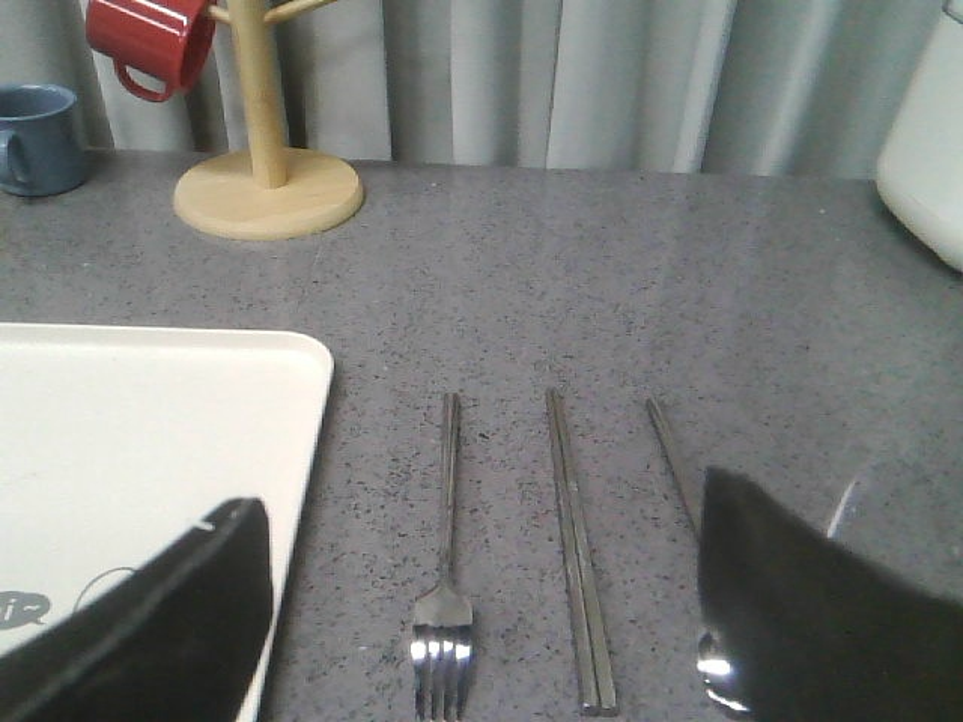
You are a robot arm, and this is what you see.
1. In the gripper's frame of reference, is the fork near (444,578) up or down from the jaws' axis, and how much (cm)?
Down: 13.8 cm
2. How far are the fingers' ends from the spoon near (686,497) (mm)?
278 mm
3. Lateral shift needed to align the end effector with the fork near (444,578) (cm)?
Left: 1.8 cm
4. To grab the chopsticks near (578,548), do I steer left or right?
Right
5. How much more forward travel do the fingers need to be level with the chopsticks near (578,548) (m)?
0.189 m
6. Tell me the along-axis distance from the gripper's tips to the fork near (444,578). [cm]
16.9 cm
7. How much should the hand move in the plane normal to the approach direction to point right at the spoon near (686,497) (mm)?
Right: 100 mm / down: 131 mm
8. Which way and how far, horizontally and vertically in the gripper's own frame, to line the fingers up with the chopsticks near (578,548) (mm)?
Right: 42 mm / down: 137 mm
